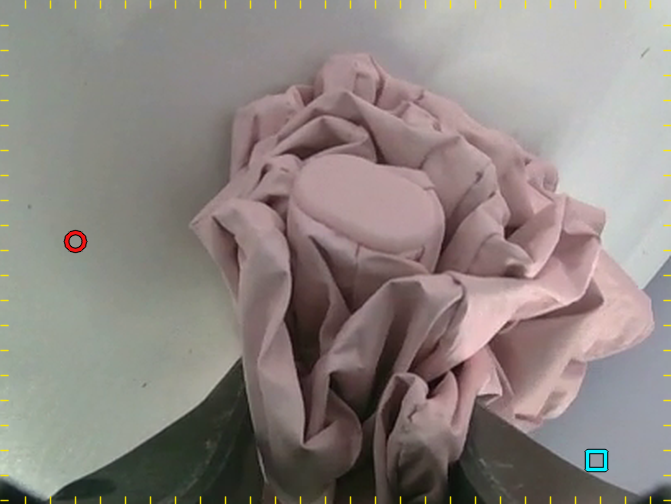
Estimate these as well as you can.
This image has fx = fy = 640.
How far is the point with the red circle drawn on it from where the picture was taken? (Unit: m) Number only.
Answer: 0.110
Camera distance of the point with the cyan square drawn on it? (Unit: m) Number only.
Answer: 0.759
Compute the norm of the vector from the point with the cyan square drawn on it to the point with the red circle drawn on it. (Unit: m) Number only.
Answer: 0.786
